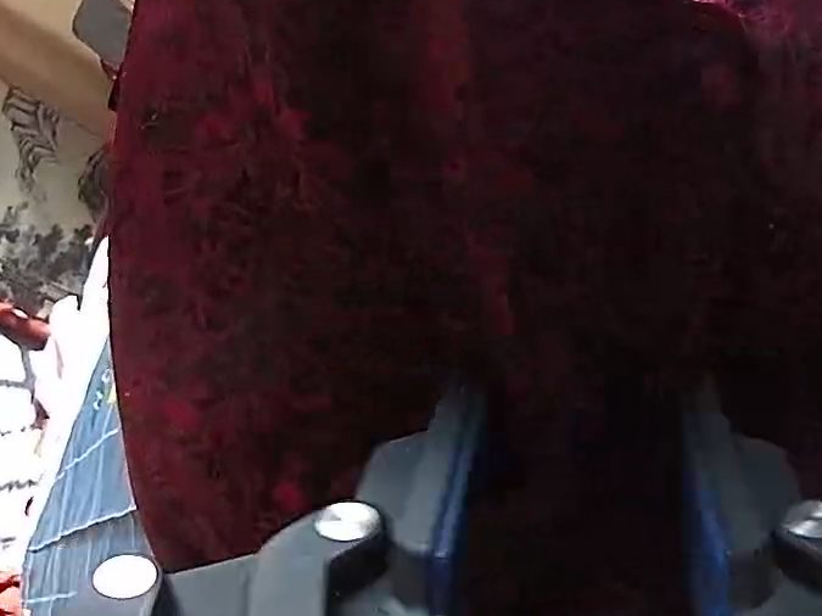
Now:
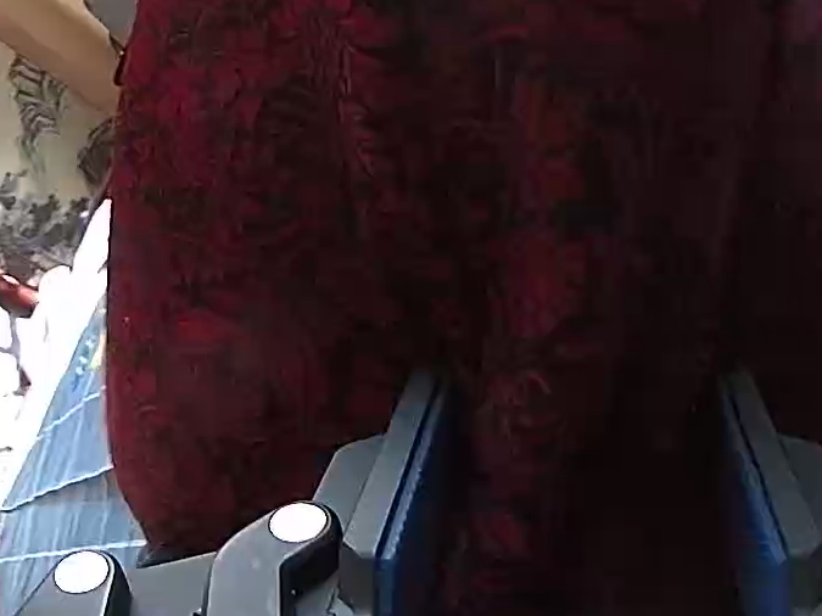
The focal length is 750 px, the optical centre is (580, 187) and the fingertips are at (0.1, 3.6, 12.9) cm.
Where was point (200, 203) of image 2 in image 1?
[191, 252]
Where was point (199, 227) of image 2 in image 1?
[192, 272]
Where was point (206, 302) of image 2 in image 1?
[207, 342]
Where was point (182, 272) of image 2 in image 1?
[180, 315]
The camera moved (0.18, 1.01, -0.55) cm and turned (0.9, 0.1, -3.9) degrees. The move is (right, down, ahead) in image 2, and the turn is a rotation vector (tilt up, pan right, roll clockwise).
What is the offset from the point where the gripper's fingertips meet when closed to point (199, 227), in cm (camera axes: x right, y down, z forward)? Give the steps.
Same point in image 1: (192, 272)
Lens distortion: too large to triangulate
Depth ≈ 11.7 cm
Right of the camera ≈ -6.6 cm
Down from the camera ≈ 0.7 cm
From the fingertips = (right, down, depth) - fingertips = (-6.6, 0.7, 11.7) - (0.1, 3.6, 12.9) = (-6.7, -2.9, -1.2) cm
Between the fingers? no
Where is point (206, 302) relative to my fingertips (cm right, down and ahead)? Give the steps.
Same point in image 1: (207, 342)
Lens distortion: too large to triangulate
Depth ≈ 11.7 cm
Right of the camera ≈ -6.5 cm
Down from the camera ≈ 2.0 cm
From the fingertips = (right, down, depth) - fingertips = (-6.5, 2.0, 11.7) - (0.1, 3.6, 12.9) = (-6.6, -1.6, -1.2) cm
Between the fingers? no
